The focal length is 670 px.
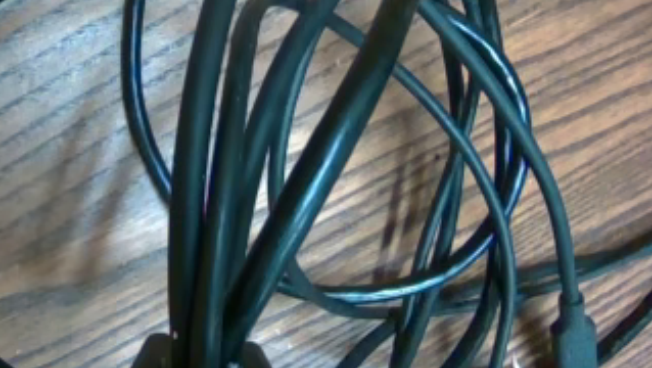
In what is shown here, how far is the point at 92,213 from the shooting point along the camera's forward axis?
16.9cm

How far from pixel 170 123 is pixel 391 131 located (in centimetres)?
6.7

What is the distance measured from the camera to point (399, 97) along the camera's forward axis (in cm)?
20.5

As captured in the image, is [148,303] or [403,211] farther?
[403,211]

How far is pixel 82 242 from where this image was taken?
168mm

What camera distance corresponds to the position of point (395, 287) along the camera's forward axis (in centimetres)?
19.6

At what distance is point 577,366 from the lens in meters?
0.23

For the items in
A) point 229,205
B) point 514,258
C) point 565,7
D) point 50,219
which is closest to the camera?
point 229,205

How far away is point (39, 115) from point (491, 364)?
0.487ft

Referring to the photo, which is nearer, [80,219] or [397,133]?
[80,219]

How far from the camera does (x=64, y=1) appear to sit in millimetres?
163

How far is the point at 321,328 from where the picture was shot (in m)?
0.20

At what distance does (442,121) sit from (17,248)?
0.381 ft

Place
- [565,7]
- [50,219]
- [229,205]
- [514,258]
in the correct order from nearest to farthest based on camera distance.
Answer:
[229,205]
[50,219]
[514,258]
[565,7]

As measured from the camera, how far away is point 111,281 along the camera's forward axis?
0.17m

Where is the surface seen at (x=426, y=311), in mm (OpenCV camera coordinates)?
(28, 37, 203)

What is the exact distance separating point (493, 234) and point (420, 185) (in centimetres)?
2.5

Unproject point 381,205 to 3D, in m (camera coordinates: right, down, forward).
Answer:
(0.015, 0.006, 0.204)

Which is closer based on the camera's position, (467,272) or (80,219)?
(80,219)

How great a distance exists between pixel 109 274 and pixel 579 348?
0.481 feet

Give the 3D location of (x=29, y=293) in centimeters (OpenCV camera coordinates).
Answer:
(-7.6, 2.9, 16.3)

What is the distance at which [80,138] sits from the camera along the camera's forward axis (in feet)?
0.55

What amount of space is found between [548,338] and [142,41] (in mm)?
160
